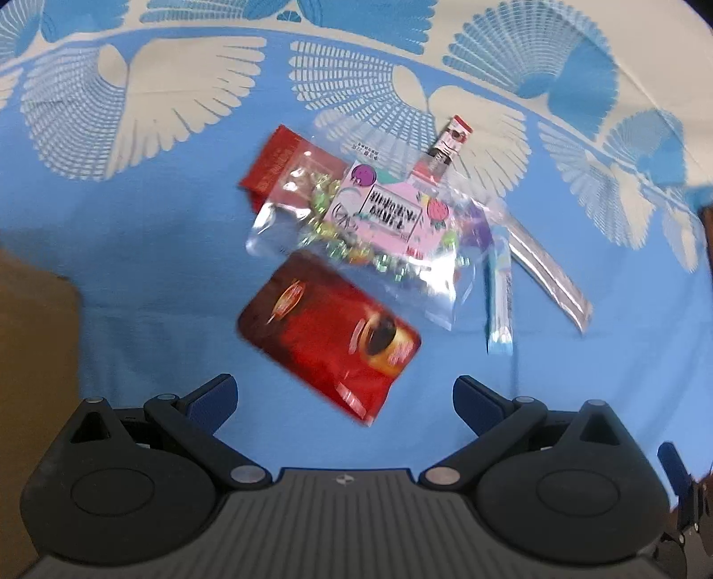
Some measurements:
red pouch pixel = [327, 343]
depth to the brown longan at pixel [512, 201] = Not found
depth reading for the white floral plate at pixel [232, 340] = Not found
